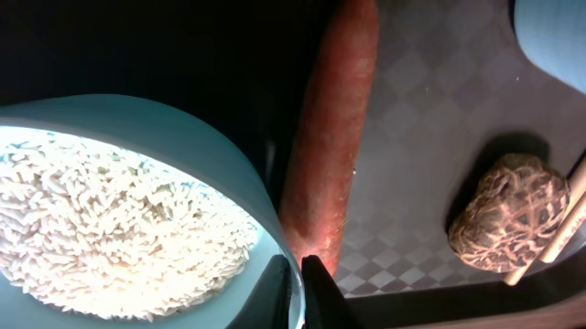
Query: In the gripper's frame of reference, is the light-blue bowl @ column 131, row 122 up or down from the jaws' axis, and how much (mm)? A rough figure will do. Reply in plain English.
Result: Approximately 48 mm up.
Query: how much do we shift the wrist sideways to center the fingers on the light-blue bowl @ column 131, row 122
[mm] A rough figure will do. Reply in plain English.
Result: About 42 mm left.
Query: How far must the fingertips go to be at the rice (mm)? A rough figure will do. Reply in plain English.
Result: Looks like 64 mm.
